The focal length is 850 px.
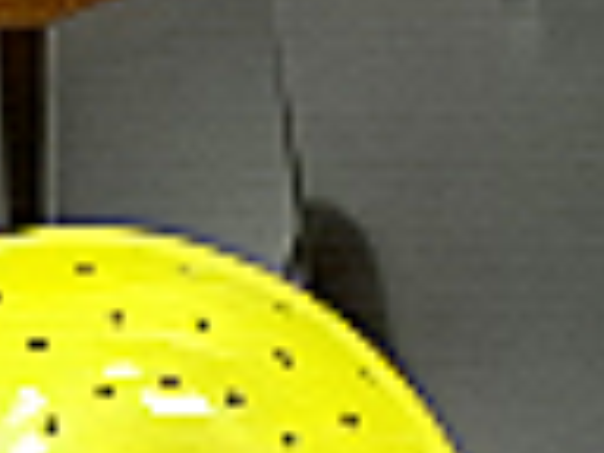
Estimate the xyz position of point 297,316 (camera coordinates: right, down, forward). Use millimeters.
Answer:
(-1, 14, 134)

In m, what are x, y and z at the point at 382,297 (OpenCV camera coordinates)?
(0.041, 0.036, 0.431)

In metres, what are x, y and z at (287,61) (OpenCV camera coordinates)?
(-0.007, -0.093, 0.485)

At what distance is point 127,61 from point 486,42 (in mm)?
250

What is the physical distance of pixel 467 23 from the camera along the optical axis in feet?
1.440

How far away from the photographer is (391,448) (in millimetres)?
132

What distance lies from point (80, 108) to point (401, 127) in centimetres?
24.5

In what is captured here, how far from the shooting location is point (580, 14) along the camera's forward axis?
415 mm

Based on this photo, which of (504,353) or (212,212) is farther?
(212,212)

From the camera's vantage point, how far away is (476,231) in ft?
1.368

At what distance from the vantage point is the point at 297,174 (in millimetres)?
472

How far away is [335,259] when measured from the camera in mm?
447

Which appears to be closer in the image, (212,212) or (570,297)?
(570,297)

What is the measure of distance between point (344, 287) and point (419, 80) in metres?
0.115

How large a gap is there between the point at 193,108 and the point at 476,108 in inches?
7.29

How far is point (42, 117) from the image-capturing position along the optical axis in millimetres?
601

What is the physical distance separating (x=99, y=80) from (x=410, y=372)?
0.304 meters

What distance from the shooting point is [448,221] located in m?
0.424

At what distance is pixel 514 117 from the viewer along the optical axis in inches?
16.55
